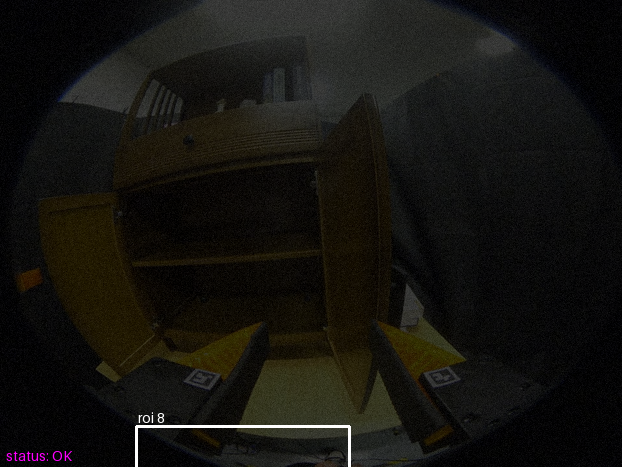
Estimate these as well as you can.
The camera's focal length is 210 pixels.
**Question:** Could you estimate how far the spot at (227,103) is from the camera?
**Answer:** 22.8 in.

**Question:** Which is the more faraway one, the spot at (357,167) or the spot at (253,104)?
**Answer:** The spot at (253,104).

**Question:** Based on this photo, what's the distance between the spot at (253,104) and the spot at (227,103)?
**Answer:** 4.8 in.

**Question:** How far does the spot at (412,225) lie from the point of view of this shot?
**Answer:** 42.3 in.

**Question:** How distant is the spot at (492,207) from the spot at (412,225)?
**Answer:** 21.2 in.

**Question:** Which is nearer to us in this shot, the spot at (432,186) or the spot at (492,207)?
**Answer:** The spot at (492,207).

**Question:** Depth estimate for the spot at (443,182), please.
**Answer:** 31.0 in.

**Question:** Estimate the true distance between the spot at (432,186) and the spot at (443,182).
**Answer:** 3.1 in.

